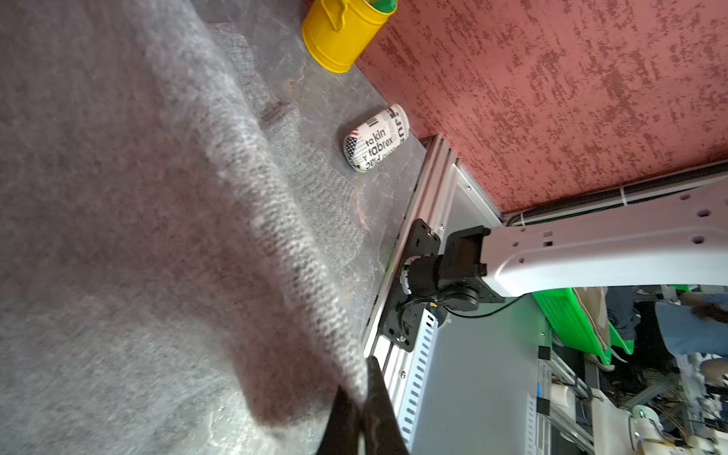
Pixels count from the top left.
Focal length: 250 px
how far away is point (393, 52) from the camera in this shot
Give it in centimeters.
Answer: 47.3 cm
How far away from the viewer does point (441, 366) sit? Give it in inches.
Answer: 16.9 in
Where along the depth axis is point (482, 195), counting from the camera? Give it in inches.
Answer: 24.6 in
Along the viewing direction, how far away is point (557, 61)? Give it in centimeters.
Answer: 39.3 cm
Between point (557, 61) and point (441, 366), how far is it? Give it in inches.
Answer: 19.3 in
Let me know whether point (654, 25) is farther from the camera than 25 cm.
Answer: yes
